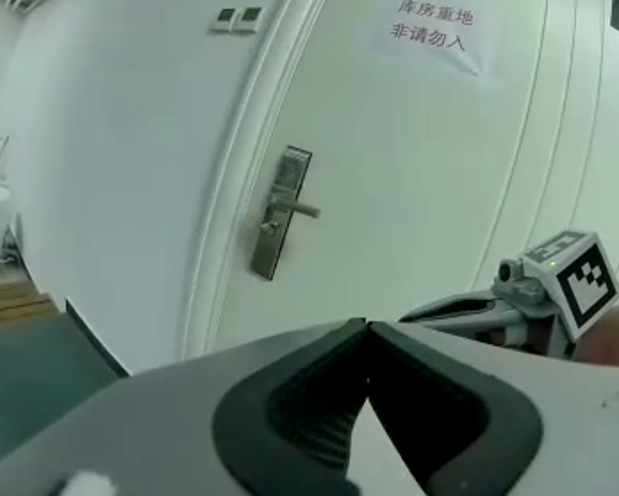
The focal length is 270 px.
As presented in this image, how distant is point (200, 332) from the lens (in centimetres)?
81.9

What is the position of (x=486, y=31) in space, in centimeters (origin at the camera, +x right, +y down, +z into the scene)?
(38.1, -47.9, 39.1)

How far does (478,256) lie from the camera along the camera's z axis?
1.598 feet

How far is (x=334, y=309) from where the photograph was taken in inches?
25.20

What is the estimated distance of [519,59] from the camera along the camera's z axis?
1.227ft

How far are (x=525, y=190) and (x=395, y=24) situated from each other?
1.627 feet

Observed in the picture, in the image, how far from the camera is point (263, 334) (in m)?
0.739

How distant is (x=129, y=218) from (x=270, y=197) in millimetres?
615

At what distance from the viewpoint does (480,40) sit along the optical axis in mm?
402

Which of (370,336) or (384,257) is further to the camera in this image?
(384,257)

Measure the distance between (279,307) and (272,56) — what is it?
65.6 cm

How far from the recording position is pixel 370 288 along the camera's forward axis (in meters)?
0.596

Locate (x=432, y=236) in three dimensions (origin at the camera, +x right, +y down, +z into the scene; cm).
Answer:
(25.4, -1.8, 52.2)

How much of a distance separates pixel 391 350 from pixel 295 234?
1.887 ft

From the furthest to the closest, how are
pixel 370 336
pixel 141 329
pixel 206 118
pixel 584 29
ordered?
pixel 141 329 → pixel 206 118 → pixel 584 29 → pixel 370 336

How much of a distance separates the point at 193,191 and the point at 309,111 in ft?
1.352

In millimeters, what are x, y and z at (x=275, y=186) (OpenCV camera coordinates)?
(-86, -149, 656)

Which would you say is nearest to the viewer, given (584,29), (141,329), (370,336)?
(370,336)

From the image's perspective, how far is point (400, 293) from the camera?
0.569 m

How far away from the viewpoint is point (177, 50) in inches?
30.48

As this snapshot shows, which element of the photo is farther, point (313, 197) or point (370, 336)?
point (313, 197)

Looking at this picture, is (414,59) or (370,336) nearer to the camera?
(370,336)

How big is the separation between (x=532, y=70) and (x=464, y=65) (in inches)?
6.19
